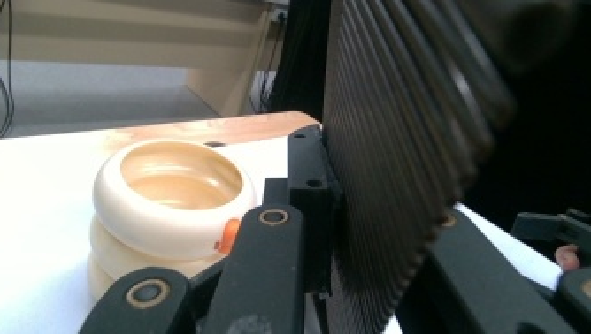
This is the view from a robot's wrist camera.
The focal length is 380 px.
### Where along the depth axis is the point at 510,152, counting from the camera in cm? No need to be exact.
110cm

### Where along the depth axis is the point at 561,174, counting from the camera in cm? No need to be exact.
103cm

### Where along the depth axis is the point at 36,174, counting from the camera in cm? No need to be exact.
35cm

